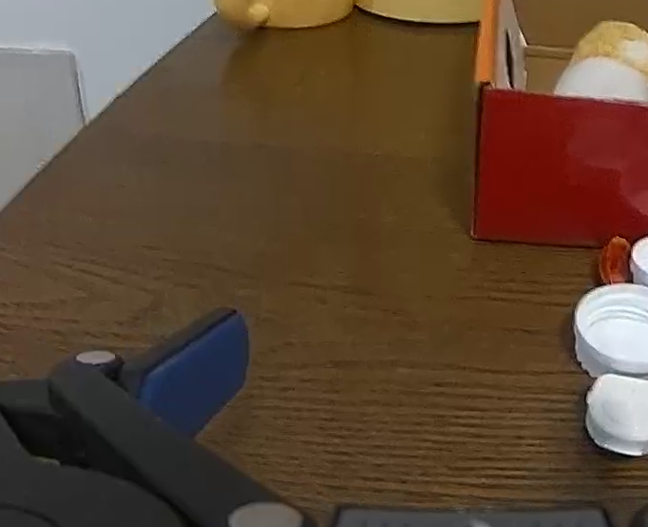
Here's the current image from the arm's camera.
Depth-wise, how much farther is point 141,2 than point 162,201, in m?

about 0.522 metres

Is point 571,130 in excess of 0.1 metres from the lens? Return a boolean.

true

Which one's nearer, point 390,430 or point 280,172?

point 390,430

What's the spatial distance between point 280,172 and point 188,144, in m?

about 0.064 metres

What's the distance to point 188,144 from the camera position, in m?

about 0.383 metres

